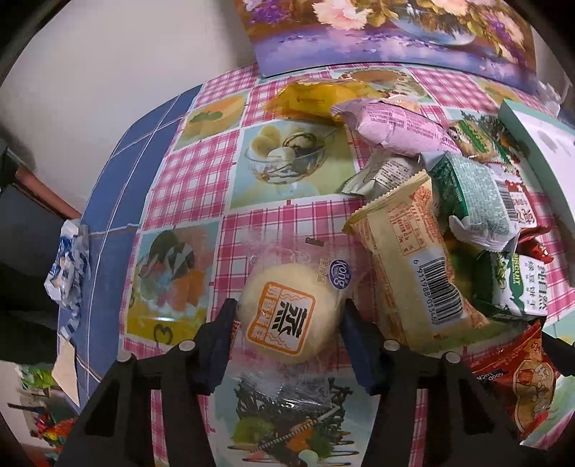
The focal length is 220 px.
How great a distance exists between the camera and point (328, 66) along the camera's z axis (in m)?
0.26

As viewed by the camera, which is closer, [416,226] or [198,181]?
[416,226]

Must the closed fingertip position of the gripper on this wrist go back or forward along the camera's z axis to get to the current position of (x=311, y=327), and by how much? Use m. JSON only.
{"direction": "back", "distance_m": 0.034}

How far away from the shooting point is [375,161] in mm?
159

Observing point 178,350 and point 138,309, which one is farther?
point 138,309

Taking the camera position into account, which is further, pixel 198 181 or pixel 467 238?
pixel 198 181

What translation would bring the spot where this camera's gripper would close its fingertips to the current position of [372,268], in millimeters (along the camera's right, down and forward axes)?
(58, -20, 10)

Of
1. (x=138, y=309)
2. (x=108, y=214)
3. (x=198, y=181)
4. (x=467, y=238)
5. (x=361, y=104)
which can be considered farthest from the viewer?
(x=108, y=214)

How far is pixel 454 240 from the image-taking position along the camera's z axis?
0.13 metres

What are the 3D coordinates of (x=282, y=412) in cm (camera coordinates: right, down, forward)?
(-0.3, 11.2, 11.9)

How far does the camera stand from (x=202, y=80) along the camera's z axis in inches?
14.75

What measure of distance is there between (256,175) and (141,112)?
0.53 metres

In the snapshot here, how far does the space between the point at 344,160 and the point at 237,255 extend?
0.12 meters

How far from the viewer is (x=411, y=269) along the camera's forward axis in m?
0.09

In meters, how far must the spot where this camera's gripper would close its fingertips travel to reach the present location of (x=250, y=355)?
0.05

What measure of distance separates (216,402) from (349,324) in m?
0.12

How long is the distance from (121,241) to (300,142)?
10.26 inches

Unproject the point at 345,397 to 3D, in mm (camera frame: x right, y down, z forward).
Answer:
(37, 96, 113)

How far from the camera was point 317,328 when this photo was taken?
97 millimetres

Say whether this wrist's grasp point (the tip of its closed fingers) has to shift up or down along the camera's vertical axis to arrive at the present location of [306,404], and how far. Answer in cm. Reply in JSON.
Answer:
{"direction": "down", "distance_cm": 6.9}

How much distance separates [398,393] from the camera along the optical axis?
1.98 inches

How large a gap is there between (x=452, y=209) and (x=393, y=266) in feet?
0.17

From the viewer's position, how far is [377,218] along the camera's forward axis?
108 millimetres

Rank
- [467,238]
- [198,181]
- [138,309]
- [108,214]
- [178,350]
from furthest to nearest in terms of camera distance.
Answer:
[108,214], [198,181], [138,309], [467,238], [178,350]

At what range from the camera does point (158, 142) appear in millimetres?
313

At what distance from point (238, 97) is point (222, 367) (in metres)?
0.35

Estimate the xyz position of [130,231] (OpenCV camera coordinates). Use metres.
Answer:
(-0.207, -0.021, 0.238)
